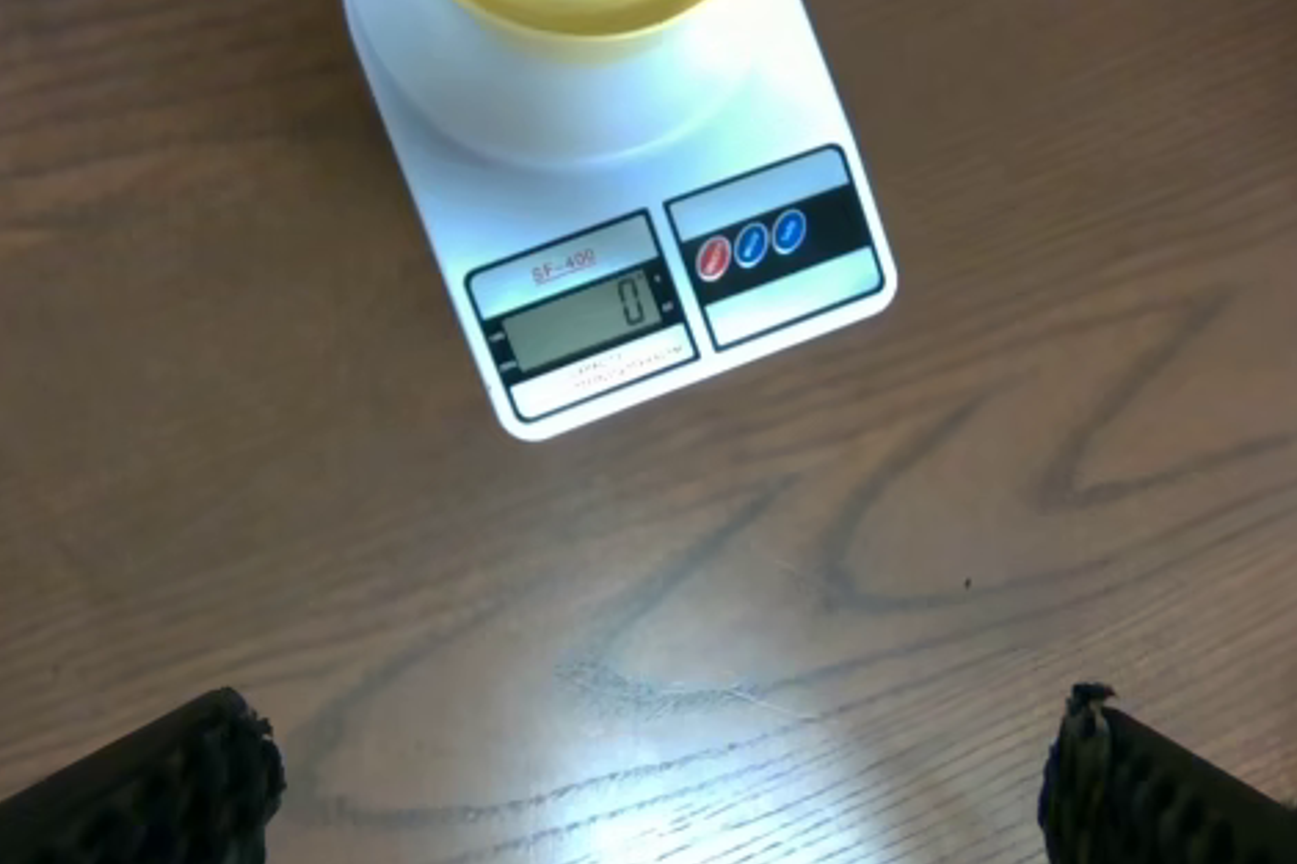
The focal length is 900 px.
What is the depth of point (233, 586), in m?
0.31
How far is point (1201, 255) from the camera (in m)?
0.35
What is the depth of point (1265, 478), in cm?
35.2
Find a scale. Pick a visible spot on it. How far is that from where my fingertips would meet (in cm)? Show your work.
Where the fingertips would meet: at (659, 757), depth ~ 9.5 cm
Scale: at (638, 205), depth ~ 30.9 cm
Forward = object depth - fingertip depth = 30.9 - 9.5 = 21.4 cm
Right of the fingertips ~ -0.9 cm
Down from the fingertips ~ -11.4 cm
Straight-line distance = sqrt(forward**2 + right**2 + down**2) = sqrt(21.4**2 + (-0.9)**2 + (-11.4)**2) = 24.3 cm
